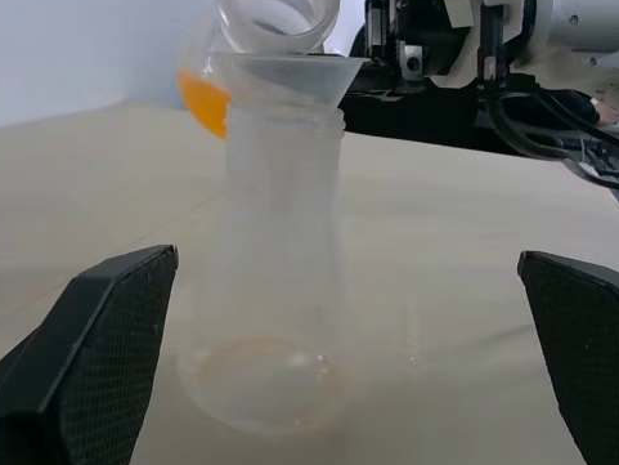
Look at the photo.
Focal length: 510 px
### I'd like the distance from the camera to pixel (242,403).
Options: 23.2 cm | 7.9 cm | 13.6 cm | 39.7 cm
23.2 cm

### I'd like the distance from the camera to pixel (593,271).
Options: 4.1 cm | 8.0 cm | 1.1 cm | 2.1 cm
8.0 cm

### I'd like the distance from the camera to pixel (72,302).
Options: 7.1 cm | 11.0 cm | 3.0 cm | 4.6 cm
7.1 cm

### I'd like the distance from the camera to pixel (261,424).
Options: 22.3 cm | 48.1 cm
22.3 cm

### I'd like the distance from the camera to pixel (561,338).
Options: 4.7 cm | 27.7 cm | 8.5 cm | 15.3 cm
8.5 cm

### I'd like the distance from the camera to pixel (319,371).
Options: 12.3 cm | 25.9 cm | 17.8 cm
25.9 cm

